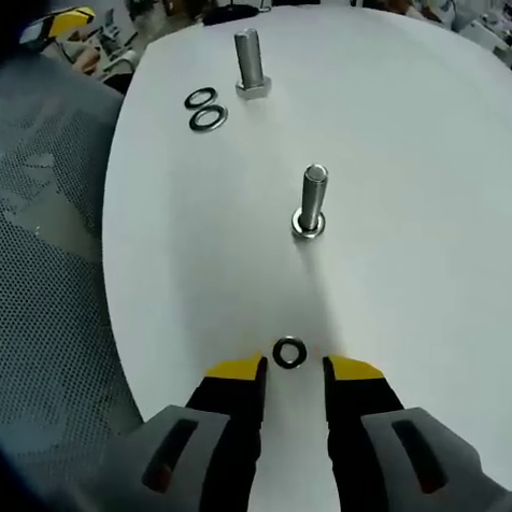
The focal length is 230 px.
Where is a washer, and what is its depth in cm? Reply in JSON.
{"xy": [289, 351], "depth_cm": 12.7}
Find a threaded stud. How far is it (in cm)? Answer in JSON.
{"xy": [311, 201], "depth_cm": 10.1}
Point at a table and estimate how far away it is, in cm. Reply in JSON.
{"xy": [442, 194], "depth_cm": 14.9}
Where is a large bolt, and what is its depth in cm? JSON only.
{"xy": [250, 65], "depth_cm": 14.2}
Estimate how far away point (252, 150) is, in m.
0.159
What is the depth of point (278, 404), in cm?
11.9
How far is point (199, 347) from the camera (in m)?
0.128
